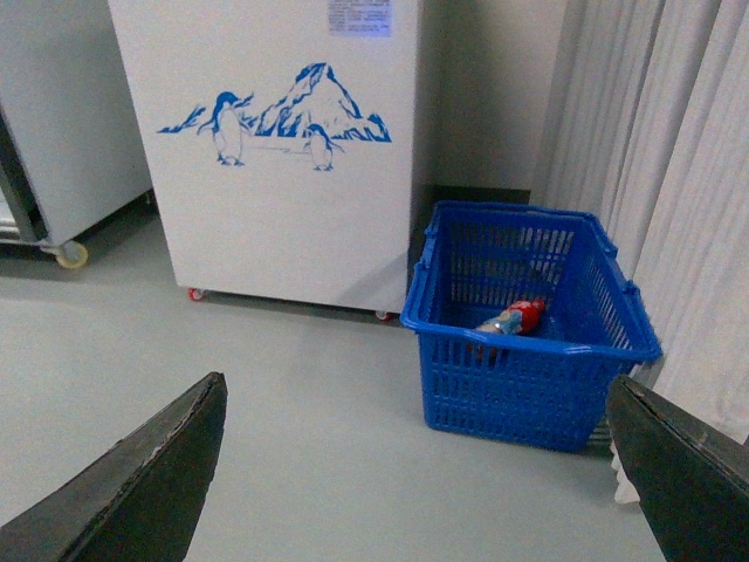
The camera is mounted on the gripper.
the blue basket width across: 32 cm
